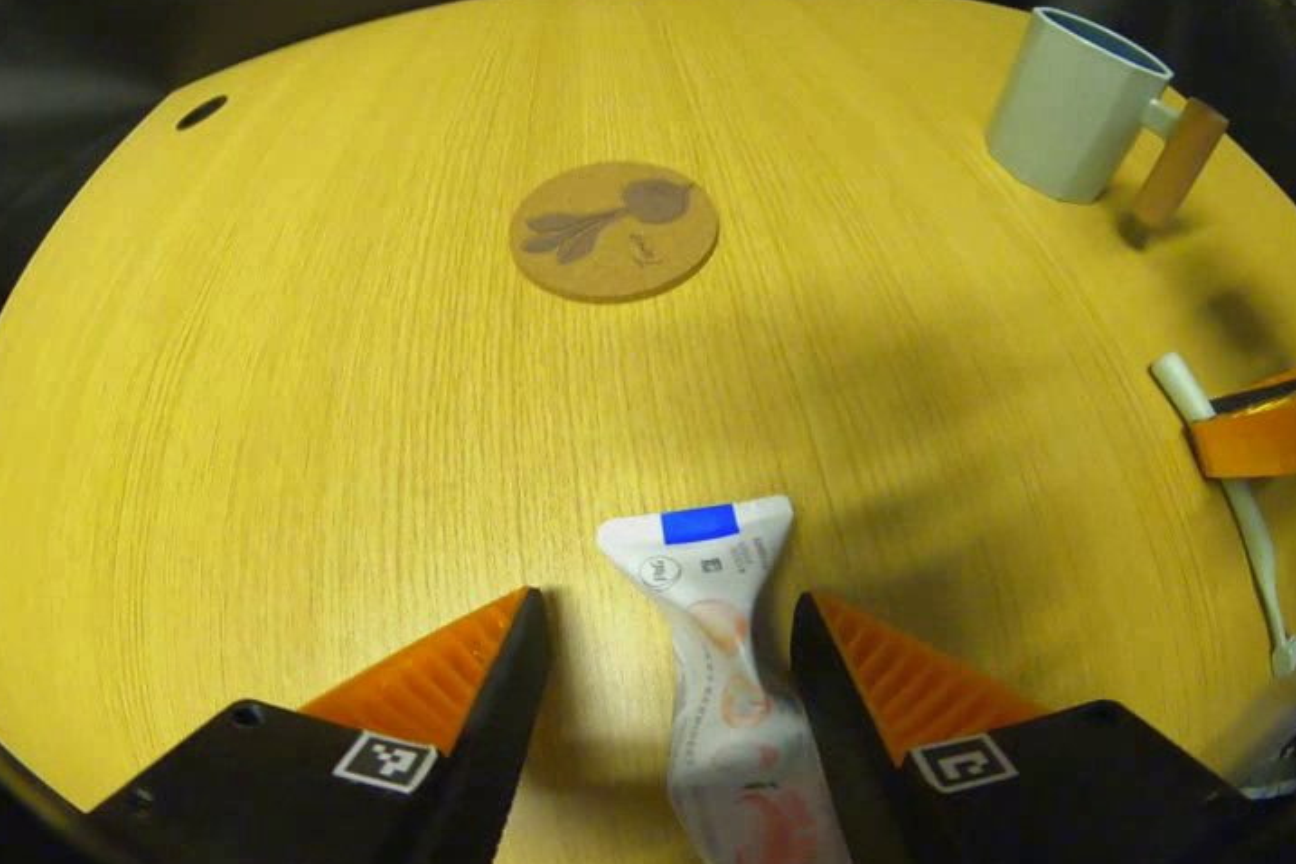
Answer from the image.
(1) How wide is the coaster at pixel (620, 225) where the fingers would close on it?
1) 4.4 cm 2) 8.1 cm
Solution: 2)
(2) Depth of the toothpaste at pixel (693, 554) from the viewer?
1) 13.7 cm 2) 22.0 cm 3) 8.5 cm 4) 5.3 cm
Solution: 1)
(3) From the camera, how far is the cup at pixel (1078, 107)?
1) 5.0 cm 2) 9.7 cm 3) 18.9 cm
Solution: 3)
